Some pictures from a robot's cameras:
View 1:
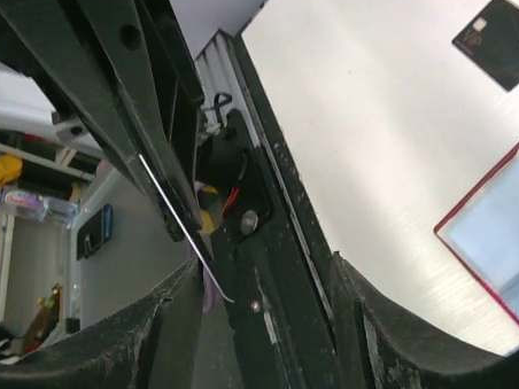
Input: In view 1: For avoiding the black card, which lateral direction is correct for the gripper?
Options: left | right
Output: left
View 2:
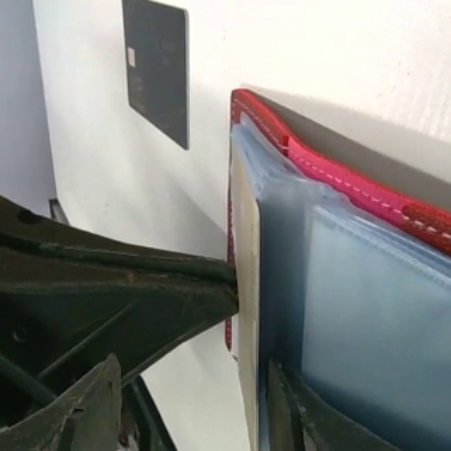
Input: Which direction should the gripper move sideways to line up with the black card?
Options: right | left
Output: left
